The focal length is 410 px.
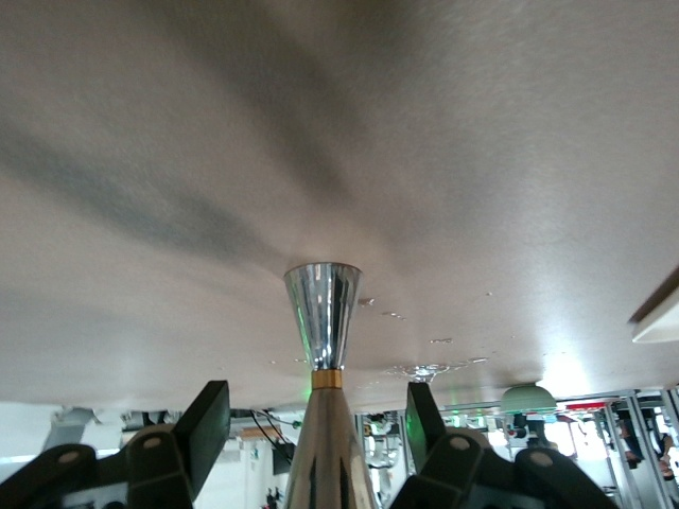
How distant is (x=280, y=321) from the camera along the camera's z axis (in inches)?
11.43

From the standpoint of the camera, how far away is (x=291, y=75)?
0.305 feet

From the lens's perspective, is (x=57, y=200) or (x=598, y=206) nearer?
(x=57, y=200)

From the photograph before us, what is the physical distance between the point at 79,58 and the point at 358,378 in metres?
0.587

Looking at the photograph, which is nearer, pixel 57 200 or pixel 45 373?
pixel 57 200

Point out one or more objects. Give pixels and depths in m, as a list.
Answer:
- jigger (324,319): 0.196 m

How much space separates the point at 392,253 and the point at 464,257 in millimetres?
38

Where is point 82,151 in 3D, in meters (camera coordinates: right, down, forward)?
(-0.071, -0.029, 0.111)

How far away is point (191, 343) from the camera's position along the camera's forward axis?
13.22 inches

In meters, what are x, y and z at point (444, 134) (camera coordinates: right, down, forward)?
(0.028, -0.035, 0.115)

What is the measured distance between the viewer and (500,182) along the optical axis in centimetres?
14.1

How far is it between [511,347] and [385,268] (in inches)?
12.38

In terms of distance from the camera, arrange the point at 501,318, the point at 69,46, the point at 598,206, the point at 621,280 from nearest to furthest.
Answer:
the point at 69,46
the point at 598,206
the point at 621,280
the point at 501,318

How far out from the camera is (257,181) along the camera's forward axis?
0.131 m

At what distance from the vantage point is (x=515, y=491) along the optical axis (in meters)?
0.100

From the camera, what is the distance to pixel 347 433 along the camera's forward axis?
0.179 m

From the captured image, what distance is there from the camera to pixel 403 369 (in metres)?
0.568

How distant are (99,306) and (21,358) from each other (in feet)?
0.600
